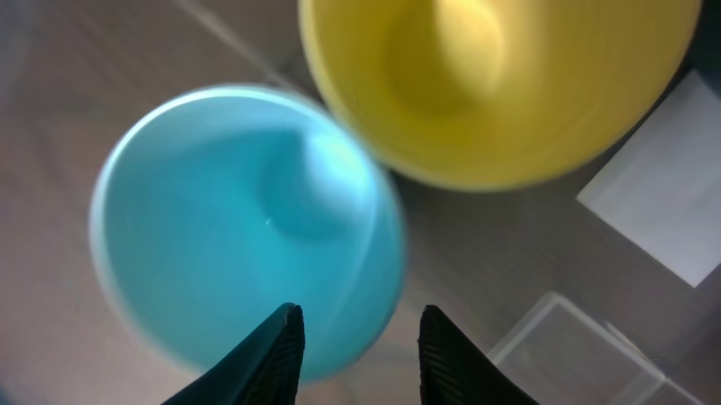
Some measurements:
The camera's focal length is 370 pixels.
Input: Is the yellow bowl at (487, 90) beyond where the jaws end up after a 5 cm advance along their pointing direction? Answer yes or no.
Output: Yes.
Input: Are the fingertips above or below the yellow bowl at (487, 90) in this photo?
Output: Below.
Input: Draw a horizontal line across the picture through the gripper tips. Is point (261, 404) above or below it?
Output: Below.
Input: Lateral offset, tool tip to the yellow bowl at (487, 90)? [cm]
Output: Right: 5.6 cm.
